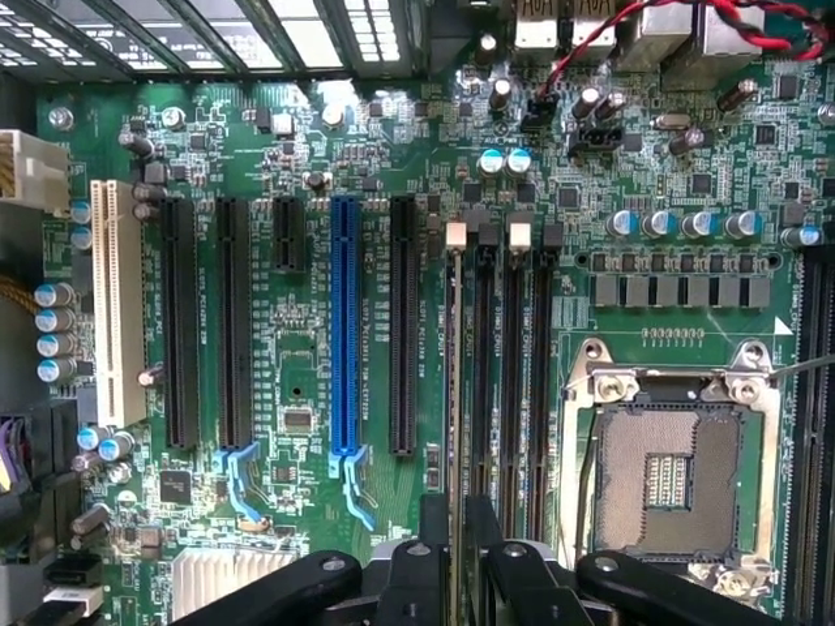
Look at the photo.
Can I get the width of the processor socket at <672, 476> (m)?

0.049 metres

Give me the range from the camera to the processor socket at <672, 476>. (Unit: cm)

18.4 centimetres

